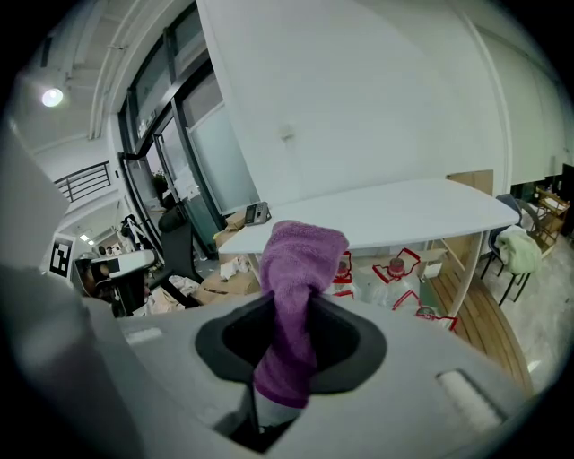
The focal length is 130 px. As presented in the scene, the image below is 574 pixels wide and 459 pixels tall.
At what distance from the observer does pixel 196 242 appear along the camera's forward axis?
7.313 ft

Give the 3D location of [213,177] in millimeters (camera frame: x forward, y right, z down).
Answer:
(1585, -972, -661)

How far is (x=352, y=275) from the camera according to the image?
1.900 feet

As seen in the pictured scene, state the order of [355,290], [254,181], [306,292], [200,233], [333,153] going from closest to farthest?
[306,292]
[355,290]
[333,153]
[254,181]
[200,233]

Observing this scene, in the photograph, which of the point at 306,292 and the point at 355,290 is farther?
the point at 355,290

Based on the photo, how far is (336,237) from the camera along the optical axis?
0.105 metres

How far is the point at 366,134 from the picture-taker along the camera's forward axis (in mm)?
678

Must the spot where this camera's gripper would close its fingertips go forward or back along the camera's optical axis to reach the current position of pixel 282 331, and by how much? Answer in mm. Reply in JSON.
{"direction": "back", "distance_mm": 21}

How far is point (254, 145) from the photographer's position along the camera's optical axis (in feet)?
3.023

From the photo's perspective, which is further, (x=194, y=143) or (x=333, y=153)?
(x=194, y=143)

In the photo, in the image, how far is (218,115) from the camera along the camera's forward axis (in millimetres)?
1176

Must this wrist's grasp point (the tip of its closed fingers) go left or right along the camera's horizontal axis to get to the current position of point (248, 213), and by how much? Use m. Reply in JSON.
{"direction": "left", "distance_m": 0.235}

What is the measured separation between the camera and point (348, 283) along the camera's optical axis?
1.708 ft

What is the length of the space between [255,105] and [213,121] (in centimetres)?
85.1

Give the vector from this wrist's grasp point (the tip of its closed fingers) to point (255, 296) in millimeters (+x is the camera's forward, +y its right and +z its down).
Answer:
(-15, -17, -3)

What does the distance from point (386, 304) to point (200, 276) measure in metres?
1.225

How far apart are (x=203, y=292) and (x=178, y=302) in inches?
6.96

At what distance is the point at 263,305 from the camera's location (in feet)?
0.261

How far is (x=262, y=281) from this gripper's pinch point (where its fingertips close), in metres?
0.016

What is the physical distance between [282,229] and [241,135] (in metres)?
1.126

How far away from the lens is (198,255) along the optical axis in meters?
2.415

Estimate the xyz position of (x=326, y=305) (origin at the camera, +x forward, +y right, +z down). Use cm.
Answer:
(7.8, 2.4, 5.0)

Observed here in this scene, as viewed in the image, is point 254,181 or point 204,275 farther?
point 204,275

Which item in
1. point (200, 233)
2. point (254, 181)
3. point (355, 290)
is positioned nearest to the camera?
point (355, 290)

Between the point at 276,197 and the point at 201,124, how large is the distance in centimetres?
146.5

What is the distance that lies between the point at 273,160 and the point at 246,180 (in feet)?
2.119

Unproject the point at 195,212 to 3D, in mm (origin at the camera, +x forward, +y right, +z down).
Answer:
(1942, -1492, -236)
